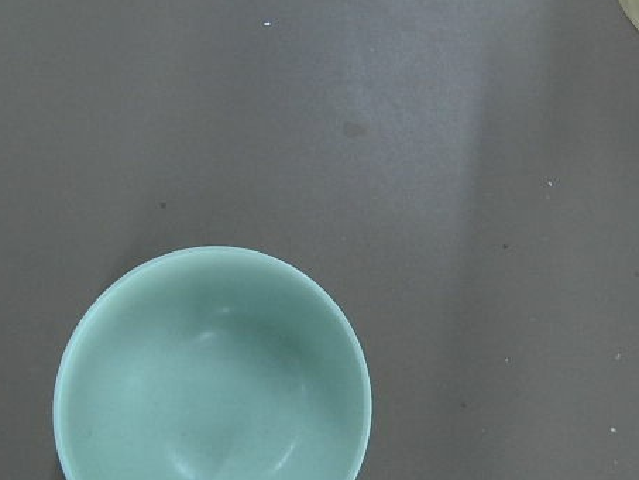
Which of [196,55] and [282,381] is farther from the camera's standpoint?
[196,55]

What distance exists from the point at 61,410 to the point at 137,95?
0.180 m

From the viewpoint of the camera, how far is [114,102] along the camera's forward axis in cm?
36.1

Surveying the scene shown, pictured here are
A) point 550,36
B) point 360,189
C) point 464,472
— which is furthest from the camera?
point 550,36

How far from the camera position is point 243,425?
0.320 metres

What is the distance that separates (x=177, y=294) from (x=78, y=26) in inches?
6.99

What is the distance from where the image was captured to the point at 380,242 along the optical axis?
0.351m

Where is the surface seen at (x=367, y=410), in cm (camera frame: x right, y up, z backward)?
(2.0, -7.2, -27.7)

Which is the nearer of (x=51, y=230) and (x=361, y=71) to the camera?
(x=51, y=230)

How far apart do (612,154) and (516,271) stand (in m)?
0.087

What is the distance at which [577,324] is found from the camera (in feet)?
1.134

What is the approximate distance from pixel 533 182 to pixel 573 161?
2.6 centimetres

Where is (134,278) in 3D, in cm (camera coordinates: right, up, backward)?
(-8.2, -1.7, -28.4)

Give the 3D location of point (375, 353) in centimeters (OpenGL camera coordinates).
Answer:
(2.9, -5.9, -33.7)

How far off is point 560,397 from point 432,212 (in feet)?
0.375

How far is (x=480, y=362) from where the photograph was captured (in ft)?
1.111

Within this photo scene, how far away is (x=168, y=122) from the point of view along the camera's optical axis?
36.0 centimetres

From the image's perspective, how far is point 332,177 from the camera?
0.358m

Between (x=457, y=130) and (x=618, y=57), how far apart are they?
0.104 m

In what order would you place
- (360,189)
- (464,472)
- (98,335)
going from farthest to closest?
(360,189) → (464,472) → (98,335)

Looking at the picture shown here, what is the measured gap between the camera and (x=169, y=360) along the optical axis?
1.056ft

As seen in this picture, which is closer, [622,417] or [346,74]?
[622,417]

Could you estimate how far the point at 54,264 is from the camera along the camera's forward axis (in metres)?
0.338
